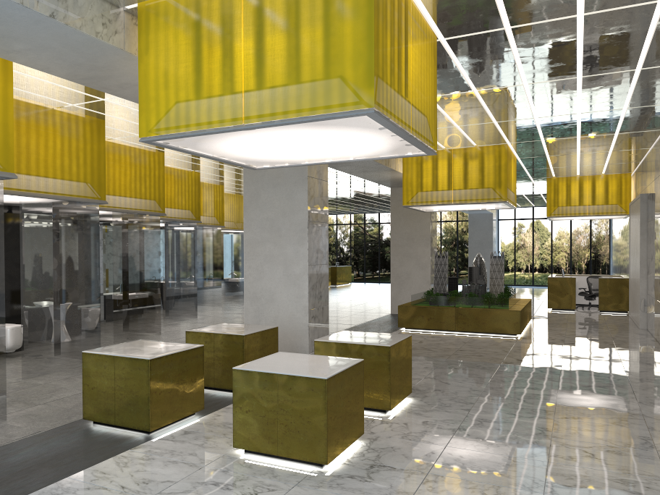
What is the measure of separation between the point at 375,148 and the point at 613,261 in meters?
40.2

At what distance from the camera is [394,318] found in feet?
84.2

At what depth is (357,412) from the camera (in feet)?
28.6

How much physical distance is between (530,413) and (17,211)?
12.7m

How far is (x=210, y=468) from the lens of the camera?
7417 mm

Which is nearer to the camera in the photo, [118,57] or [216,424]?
[118,57]

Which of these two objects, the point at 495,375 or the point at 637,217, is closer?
the point at 495,375

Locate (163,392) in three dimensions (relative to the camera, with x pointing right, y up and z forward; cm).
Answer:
(-241, -214, 876)

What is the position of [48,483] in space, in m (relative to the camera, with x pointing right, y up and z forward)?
(-3.20, -2.73, 6.54)

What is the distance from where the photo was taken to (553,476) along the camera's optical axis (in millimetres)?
8046

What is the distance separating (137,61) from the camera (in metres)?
8.40

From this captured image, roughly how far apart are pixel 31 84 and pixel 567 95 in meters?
10.9

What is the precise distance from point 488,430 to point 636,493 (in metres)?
2.46

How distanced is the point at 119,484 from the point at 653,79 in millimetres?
12314

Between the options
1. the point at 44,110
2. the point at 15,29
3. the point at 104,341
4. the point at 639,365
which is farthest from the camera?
the point at 104,341

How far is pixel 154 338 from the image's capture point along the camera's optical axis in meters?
18.4

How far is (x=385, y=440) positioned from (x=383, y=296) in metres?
29.3

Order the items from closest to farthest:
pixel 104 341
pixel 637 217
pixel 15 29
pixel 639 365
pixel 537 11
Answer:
pixel 15 29
pixel 537 11
pixel 639 365
pixel 104 341
pixel 637 217

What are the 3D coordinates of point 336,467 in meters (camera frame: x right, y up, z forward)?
(0.07, -2.72, 7.79)

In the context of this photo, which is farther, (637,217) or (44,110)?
(637,217)

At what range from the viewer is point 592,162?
2568cm

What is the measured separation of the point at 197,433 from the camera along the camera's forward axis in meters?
8.81

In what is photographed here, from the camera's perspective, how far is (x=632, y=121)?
1776cm
